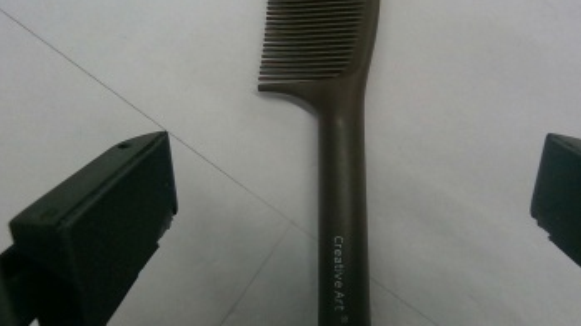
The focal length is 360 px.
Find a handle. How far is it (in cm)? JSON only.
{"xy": [345, 308], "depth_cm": 12.8}
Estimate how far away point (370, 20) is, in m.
0.160
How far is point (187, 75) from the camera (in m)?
0.165
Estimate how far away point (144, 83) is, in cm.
16.5
